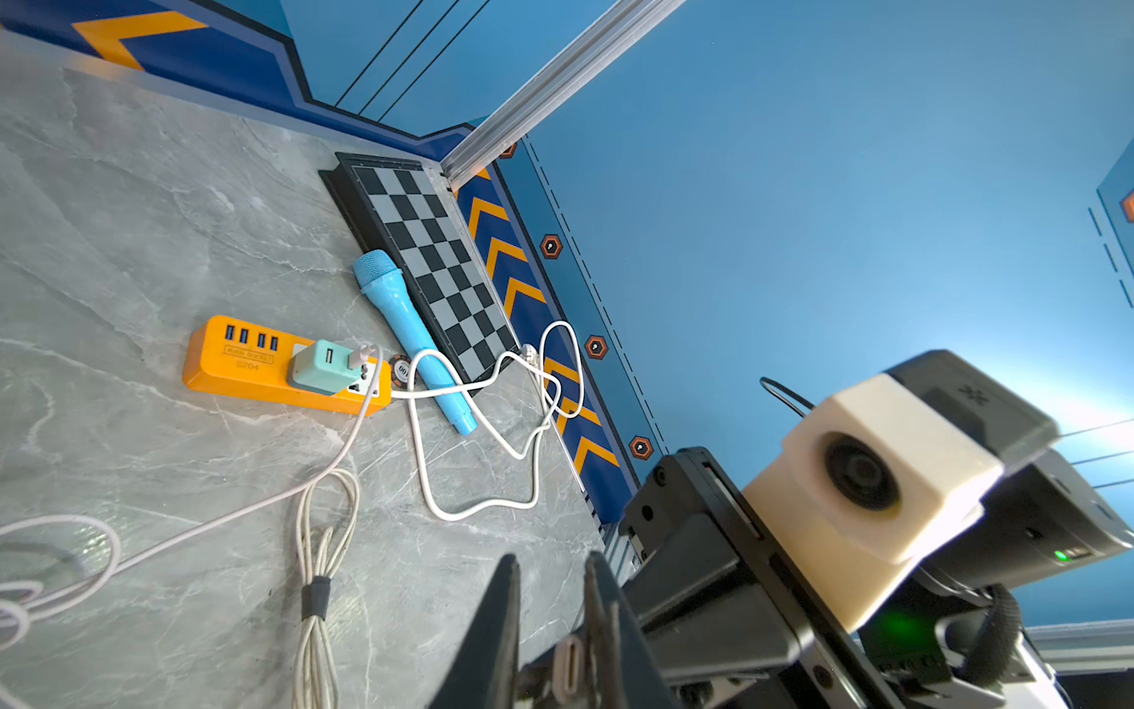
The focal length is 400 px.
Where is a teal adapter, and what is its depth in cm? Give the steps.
Location: (321, 373)
Opposite edges: (319, 393), (333, 343)
Apparent span = √((333 − 319)² + (393 − 343)²) = 52 px
Real span ≈ 4.4 cm
Depth = focal length × real span ÷ apparent span = 400 × 4.4 ÷ 52 = 33.8 cm
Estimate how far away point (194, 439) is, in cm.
29.4
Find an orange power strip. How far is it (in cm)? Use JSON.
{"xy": [238, 358], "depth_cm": 30.9}
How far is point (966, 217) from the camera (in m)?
0.52
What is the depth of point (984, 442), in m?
0.09
